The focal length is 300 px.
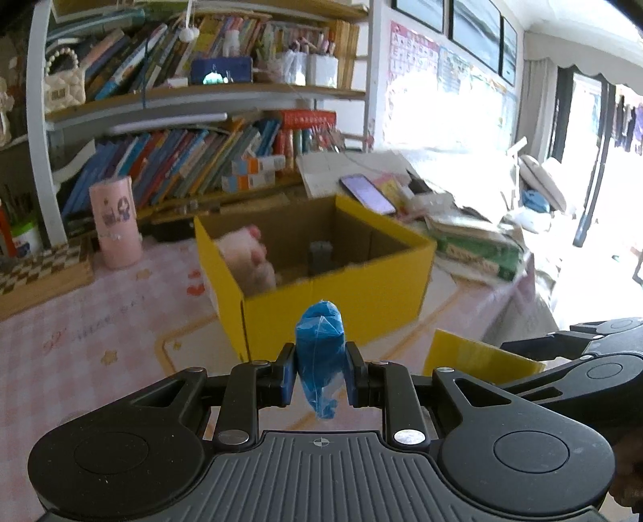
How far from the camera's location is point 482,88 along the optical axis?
5.926ft

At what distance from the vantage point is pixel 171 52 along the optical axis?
50.2 cm

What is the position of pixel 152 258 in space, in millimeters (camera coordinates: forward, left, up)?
(508, 327, 34)

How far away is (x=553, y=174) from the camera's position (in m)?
2.284

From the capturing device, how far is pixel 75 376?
10.27 inches

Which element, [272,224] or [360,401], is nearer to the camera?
[360,401]

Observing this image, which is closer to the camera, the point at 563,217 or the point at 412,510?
the point at 412,510

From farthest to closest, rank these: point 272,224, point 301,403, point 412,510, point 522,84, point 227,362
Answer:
point 522,84 > point 272,224 > point 227,362 > point 301,403 > point 412,510

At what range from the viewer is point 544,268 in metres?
1.249

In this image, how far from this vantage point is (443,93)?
1535 millimetres

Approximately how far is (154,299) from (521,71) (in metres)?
3.819

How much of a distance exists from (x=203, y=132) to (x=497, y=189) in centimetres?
214.2

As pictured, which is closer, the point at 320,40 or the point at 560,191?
the point at 320,40

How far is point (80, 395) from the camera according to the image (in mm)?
240

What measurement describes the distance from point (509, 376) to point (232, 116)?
868 millimetres

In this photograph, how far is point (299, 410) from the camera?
0.273m

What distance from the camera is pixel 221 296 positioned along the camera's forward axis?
0.320 m

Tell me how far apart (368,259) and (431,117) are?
61.48 inches

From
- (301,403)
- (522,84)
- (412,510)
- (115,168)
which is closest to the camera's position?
(412,510)

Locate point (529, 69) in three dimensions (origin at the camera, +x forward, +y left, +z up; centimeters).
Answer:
(226.9, -243.8, 246.0)

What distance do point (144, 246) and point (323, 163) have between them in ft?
1.603

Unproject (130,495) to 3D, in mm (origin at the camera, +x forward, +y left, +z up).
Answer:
(35, 36, -40)

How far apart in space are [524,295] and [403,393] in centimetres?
83.8
